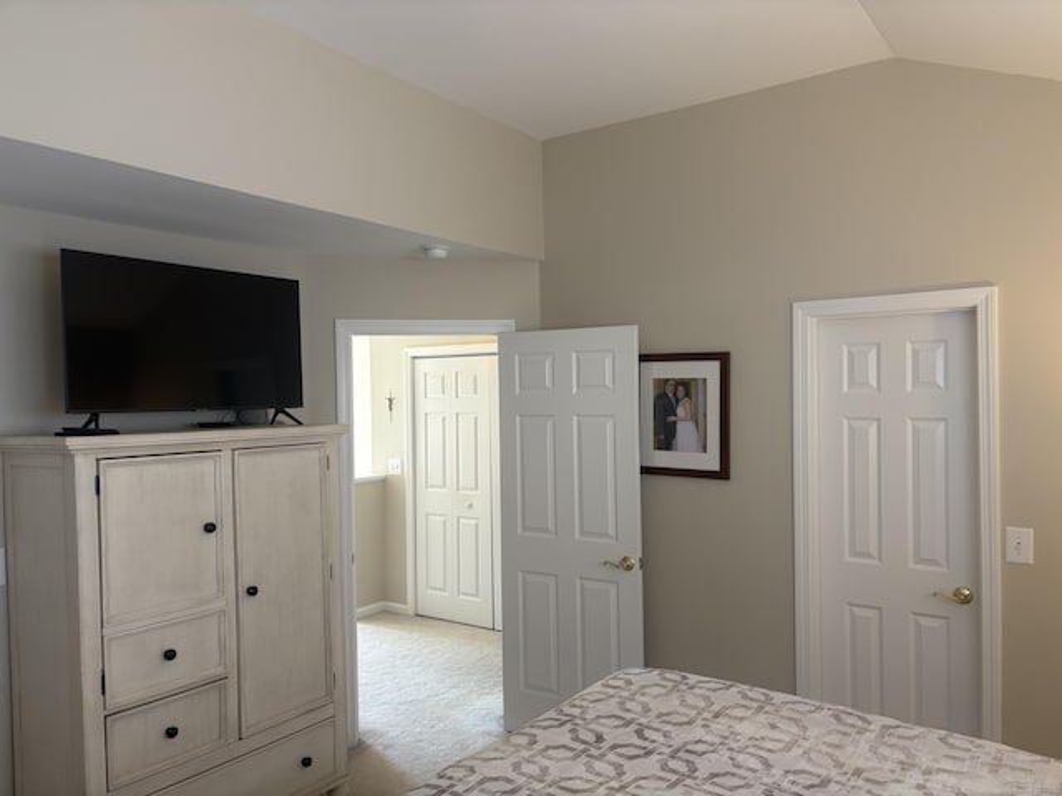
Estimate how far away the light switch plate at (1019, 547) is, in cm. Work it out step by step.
Edges: (1019, 526), (1019, 564)
Actual span ≈ 13.3 cm
Span in pixels = 564 − 526 = 38 px
Focal length ≈ 830 px
Distance from the camera = focal length × actual span ÷ span in pixels = 830 × 13.3 ÷ 38 = 290.5 cm
